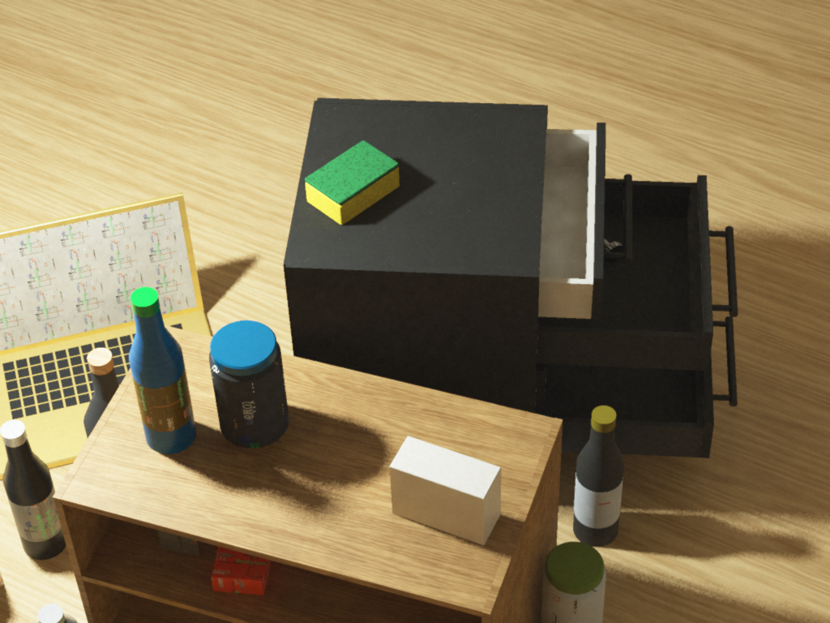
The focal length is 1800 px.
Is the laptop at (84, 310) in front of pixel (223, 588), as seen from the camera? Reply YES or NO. NO.
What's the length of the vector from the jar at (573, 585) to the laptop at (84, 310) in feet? 2.9
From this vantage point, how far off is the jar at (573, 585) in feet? 7.0
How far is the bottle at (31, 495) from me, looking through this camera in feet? 7.5
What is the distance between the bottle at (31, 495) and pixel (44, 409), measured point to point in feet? 0.9
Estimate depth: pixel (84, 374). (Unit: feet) 8.5
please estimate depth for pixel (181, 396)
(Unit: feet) 6.7
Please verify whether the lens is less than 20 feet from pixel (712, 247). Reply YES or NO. YES.
